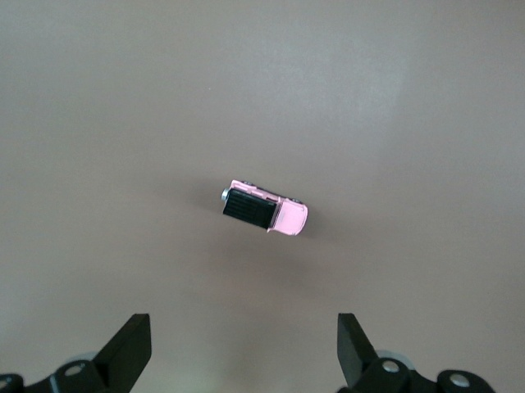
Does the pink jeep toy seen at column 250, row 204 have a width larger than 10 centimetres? No.
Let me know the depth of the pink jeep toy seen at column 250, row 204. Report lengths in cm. 45.8 centimetres.
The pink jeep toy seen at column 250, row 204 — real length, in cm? 13.0 centimetres.
